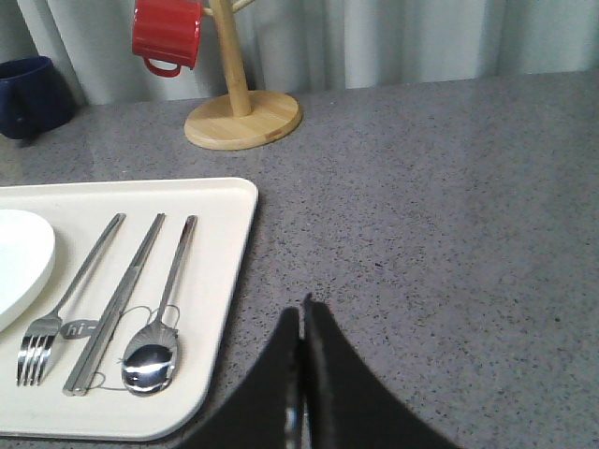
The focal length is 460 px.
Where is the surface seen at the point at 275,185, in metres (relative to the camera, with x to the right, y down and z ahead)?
(-0.022, -0.029, 0.473)

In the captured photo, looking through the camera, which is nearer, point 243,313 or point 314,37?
point 243,313

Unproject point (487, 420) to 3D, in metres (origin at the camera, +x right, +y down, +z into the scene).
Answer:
(0.108, 0.117, 0.263)

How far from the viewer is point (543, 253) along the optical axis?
35.9 cm

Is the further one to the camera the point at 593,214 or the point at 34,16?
the point at 34,16

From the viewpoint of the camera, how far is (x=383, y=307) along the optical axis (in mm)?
333

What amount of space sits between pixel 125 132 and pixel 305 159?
25.6 cm

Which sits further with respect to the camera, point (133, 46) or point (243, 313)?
point (133, 46)

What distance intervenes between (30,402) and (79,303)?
0.085 metres

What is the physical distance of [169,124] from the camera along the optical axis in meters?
0.609

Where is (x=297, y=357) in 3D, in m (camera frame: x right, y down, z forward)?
(0.000, 0.028, 0.088)

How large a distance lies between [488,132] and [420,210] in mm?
163

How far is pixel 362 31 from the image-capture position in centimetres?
59.6

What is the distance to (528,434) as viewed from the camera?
254 millimetres

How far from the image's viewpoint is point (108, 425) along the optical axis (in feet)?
0.911

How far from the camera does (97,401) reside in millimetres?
296

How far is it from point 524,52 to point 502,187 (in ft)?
0.923

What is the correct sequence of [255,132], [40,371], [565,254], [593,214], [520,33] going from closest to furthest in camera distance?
1. [40,371]
2. [565,254]
3. [593,214]
4. [255,132]
5. [520,33]

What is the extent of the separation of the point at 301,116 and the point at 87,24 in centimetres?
32.2

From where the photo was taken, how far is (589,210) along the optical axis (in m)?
0.393

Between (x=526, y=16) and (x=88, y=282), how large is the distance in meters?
0.587

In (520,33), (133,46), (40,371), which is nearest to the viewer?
(40,371)

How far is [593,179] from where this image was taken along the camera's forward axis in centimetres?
42.8
